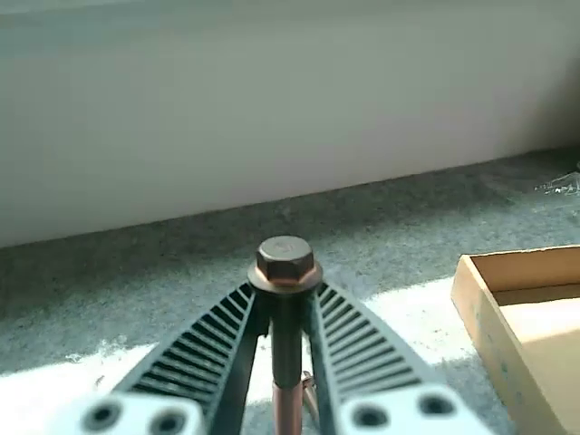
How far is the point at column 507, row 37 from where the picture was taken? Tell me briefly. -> About 18.7 inches.
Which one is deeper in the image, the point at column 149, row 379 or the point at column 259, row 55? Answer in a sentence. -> That's the point at column 259, row 55.
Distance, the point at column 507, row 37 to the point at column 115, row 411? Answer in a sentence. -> The distance is about 21.6 inches.
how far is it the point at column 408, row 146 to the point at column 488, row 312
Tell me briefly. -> Estimated: 10.7 inches.
